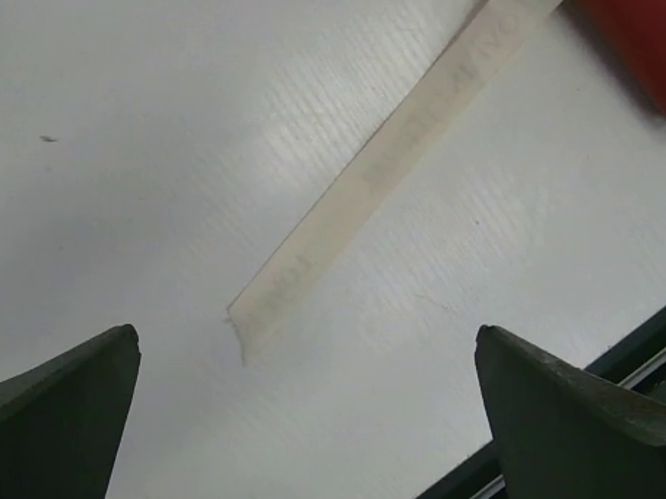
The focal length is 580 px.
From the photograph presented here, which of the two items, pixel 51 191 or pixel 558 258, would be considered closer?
pixel 51 191

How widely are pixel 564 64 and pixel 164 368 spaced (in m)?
0.25

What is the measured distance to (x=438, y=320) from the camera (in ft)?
1.01

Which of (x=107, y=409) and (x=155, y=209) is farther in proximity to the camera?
(x=155, y=209)

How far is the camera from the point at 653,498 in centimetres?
7.2

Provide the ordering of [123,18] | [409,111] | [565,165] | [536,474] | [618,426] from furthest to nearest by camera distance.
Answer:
[565,165] > [409,111] > [123,18] > [536,474] > [618,426]

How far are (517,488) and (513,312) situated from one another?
205mm

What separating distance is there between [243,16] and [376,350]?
0.18 m

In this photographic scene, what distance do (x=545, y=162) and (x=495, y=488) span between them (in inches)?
7.46

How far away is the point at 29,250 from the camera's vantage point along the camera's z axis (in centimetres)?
26.2

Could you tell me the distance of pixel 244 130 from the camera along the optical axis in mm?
271

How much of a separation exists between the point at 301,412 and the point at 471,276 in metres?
0.12

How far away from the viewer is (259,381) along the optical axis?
0.966 ft

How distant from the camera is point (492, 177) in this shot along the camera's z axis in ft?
0.98

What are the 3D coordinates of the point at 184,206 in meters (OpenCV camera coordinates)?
(-0.071, -0.020, 0.272)

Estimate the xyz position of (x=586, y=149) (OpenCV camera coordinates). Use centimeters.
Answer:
(13.3, -5.2, 30.7)

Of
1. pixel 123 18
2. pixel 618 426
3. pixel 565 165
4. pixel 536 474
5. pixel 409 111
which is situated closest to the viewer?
pixel 618 426

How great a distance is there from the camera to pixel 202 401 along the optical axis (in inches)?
11.44

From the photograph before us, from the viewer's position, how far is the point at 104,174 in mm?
263

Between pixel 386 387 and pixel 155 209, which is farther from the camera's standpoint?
pixel 386 387

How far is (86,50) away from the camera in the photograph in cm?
25.3

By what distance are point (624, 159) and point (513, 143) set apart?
6.5cm

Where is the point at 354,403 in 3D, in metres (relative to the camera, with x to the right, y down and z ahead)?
(0.011, 0.083, 0.307)
